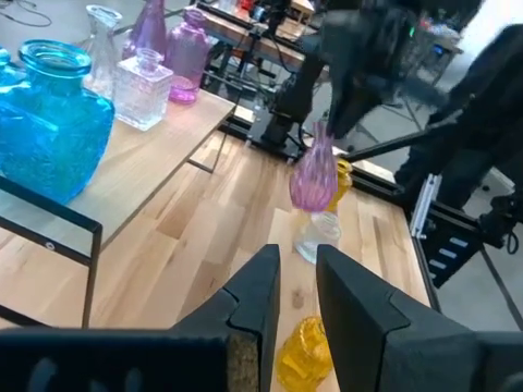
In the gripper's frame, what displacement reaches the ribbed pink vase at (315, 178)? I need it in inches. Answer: 1.7 in to the right; 2.6 in down; 12.2 in forward.
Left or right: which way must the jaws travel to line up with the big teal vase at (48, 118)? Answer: Left.
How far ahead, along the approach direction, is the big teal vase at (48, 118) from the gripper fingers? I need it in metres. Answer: Around 0.158 m.
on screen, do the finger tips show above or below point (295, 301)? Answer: Above.
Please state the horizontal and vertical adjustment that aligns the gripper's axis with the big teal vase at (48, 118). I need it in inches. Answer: 6.7 in to the left; 1.0 in up.
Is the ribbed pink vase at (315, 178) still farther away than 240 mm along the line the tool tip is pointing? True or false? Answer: True.
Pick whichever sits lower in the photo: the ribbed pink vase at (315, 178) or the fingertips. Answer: The fingertips.
